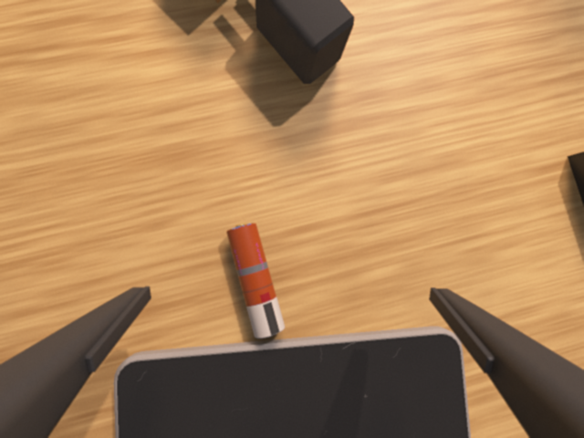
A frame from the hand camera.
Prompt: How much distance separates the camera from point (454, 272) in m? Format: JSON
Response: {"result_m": 0.165}

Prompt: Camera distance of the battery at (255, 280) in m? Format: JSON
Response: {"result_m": 0.144}

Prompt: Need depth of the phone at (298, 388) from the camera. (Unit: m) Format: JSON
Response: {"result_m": 0.148}

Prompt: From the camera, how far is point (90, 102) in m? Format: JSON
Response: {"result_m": 0.158}

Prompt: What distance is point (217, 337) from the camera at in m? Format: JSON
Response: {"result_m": 0.155}

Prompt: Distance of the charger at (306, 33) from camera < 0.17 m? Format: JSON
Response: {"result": true}

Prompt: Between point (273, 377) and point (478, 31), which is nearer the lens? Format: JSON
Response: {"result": "point (273, 377)"}

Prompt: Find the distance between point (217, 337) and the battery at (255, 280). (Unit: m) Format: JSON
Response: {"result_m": 0.036}

